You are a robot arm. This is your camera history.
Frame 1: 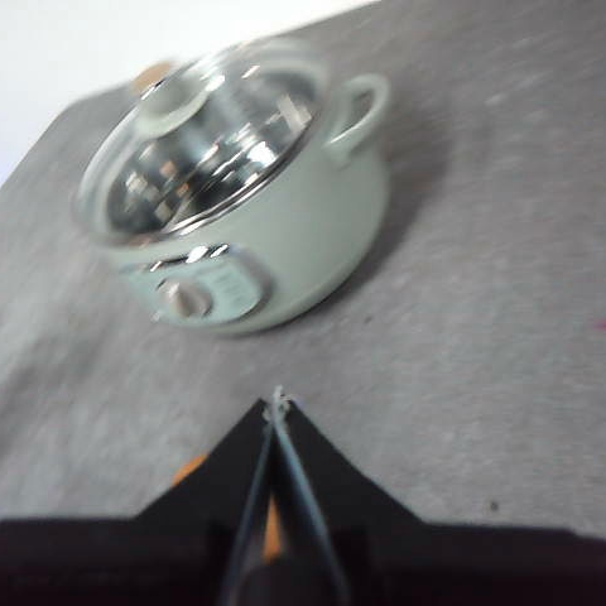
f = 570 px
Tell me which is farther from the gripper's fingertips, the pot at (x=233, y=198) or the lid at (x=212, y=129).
lid
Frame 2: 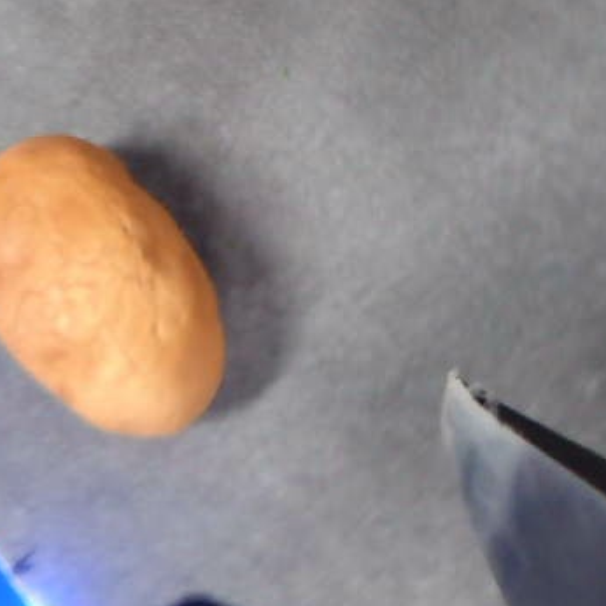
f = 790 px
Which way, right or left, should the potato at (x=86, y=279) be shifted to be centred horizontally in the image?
right
